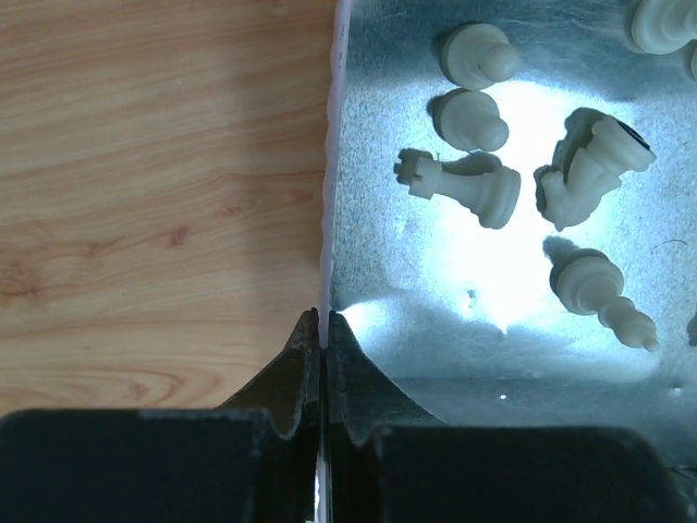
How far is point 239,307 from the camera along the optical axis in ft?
0.579

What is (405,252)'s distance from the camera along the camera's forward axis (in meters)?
0.159

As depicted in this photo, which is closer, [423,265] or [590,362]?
[423,265]

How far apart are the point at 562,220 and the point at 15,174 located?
182 millimetres

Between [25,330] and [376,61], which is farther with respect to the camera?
[25,330]

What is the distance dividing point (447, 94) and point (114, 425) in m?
0.130

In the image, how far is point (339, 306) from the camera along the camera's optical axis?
165mm

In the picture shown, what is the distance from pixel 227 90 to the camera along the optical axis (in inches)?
5.52

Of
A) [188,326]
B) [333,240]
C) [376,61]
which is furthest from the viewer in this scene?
[188,326]

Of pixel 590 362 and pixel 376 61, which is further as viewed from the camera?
pixel 590 362

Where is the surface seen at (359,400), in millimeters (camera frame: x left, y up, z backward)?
(-2, -24, -81)

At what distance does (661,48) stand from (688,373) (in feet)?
0.406

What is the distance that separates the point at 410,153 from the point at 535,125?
0.038m

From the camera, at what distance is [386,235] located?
156 mm

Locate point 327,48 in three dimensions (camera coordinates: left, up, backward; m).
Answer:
(0.006, 0.061, -0.135)

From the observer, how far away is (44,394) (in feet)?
0.651

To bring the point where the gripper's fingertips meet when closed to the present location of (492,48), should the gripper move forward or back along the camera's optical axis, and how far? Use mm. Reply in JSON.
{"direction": "back", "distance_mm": 22}

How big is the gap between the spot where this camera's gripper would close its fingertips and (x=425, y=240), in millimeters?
43

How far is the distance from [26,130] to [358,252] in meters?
0.114

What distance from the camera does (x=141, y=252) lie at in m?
0.166

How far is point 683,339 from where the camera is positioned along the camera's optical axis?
18.0cm

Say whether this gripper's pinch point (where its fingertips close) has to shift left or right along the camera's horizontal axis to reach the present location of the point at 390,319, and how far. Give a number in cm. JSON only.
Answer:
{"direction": "right", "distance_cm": 2.3}

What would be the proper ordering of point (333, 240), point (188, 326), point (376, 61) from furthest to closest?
1. point (188, 326)
2. point (333, 240)
3. point (376, 61)

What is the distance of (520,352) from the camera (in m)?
0.179

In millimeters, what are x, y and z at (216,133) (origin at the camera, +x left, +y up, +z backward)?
(41, 40, -146)

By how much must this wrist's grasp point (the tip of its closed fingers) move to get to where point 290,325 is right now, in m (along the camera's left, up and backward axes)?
(0.015, -0.006, -0.031)

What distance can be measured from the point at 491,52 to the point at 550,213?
56 millimetres
